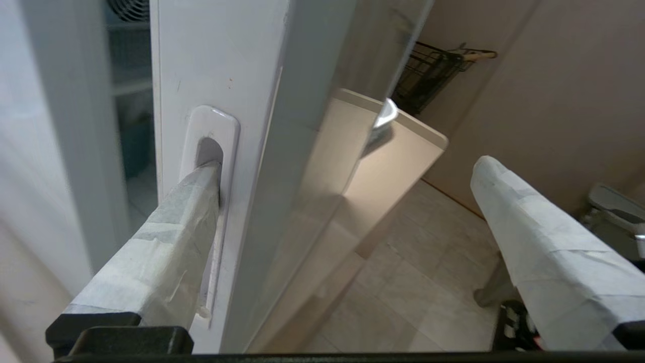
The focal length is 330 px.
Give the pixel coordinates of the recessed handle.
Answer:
[210,152]

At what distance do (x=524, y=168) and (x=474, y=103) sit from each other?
43.8 centimetres

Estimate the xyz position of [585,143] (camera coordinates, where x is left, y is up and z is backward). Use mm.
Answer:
(-1247, 203, -1549)

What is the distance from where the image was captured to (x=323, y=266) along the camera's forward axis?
471 mm

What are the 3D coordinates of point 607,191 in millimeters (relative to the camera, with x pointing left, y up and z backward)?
(-1091, -18, -1250)

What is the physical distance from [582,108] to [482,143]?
0.454 m

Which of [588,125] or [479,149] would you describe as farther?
[479,149]

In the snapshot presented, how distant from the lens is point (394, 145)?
2.583 feet

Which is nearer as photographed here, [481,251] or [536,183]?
[536,183]

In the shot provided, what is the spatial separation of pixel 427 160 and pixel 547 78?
1178 mm

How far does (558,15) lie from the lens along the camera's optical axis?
1.404 metres

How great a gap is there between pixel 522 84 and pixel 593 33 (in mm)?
309

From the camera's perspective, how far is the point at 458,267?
1.856m

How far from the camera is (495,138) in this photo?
1.750 meters

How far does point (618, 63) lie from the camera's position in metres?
1.373

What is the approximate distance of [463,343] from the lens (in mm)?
1496

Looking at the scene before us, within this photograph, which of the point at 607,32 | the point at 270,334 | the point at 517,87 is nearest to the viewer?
the point at 270,334

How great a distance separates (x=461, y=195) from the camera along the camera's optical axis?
1.979 m
